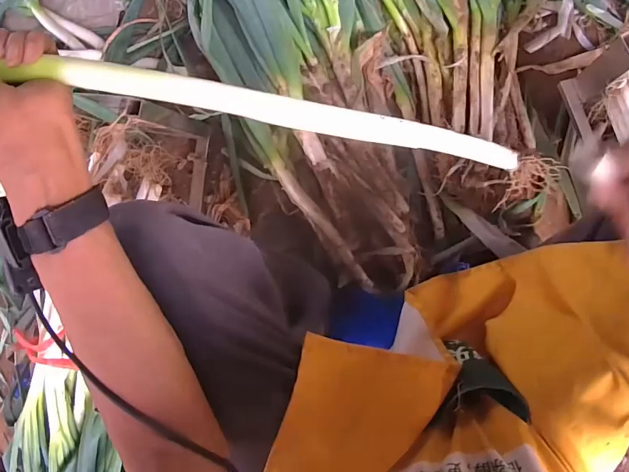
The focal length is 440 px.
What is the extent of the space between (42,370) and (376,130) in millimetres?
579

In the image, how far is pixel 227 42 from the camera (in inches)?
27.42

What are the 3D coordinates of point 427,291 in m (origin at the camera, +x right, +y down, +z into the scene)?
(0.131, 0.067, 0.503)

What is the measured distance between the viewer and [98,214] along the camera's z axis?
25.6cm

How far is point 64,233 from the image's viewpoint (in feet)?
0.780

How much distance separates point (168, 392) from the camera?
27.3cm

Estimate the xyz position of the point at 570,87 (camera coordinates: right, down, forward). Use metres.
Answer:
(0.375, -0.208, 0.539)

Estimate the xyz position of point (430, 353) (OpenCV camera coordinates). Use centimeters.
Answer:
(11.5, 12.2, 42.8)

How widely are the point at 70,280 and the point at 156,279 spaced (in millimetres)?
77

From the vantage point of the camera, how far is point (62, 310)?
251 millimetres

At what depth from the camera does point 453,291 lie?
520 millimetres

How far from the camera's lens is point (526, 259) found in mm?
475

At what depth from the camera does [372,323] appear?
68.2 cm

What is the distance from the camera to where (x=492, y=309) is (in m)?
0.494

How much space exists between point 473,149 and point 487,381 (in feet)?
0.721
